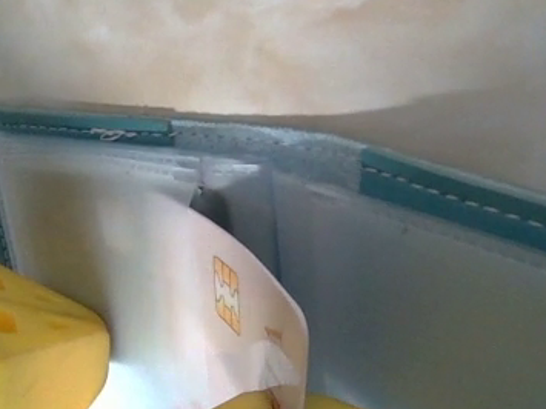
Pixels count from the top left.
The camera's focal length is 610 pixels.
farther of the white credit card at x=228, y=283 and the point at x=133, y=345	the point at x=133, y=345
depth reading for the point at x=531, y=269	9.1 cm
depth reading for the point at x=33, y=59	12.8 cm
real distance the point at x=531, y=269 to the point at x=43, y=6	10.3 cm
